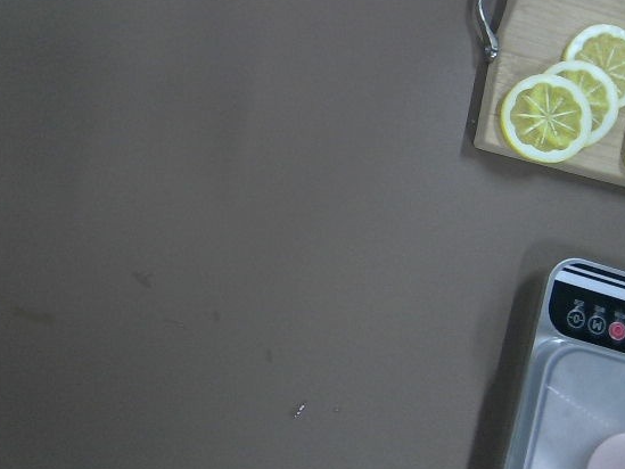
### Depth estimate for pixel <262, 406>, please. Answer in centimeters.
34.3 cm

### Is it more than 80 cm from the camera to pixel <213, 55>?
No

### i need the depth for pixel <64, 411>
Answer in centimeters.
32.9 cm

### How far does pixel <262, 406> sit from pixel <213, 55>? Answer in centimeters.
23.4 cm

